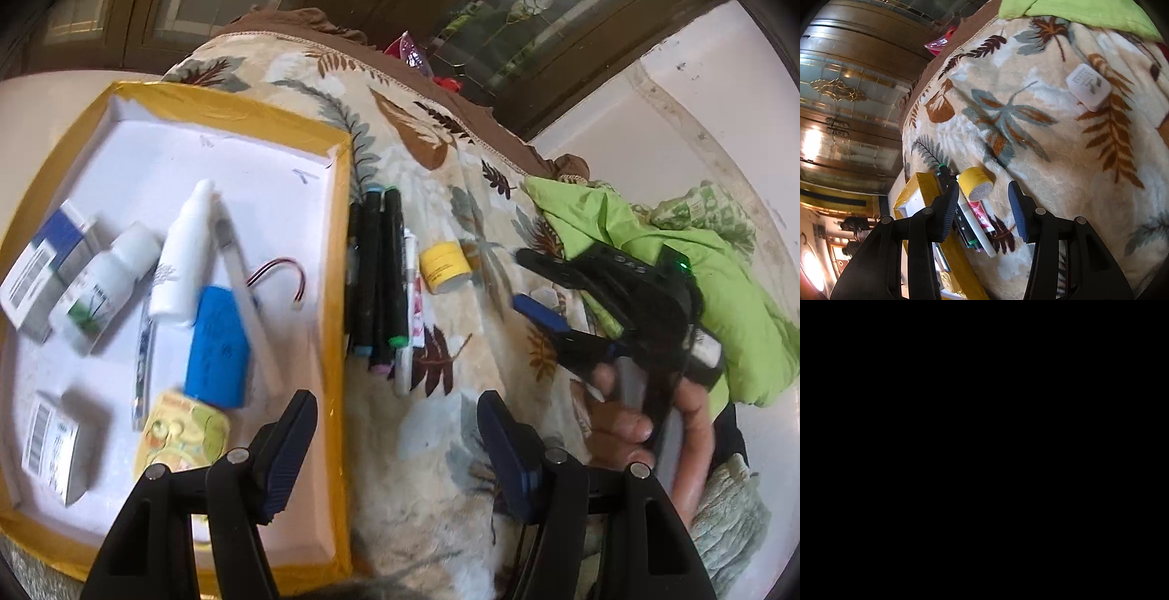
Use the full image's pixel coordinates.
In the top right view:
Q1. Report the point-to-point distance between the spot at <1044, 186> and the spot at <1051, 75>. Use mm.
A1. 139 mm

Q2. I need to know which of the spot at <1021, 96> and the white charger at <1088, 90> is farther from the camera.
A2. The spot at <1021, 96>

Q3. Compared with the spot at <1044, 186>, is the spot at <864, 179> farther from the camera?
A3. Yes

Q4. The blanket at <1031, 150> — depth? Use mm.
A4. 165 mm

Q5. Please identify which of the yellow tub at <976, 183> and the spot at <983, 140> is nearest the camera.
A5. The yellow tub at <976, 183>

Q6. Nearer to camera: the spot at <1051, 75>, or the spot at <997, 96>?
A6. The spot at <1051, 75>

Q7. Tell me the distance between the camera and the spot at <1034, 47>. Use mm.
A7. 171 mm

Q8. Let me check the distance from the yellow tub at <976, 183> to the white charger at <1088, 90>. Use mm.
A8. 168 mm

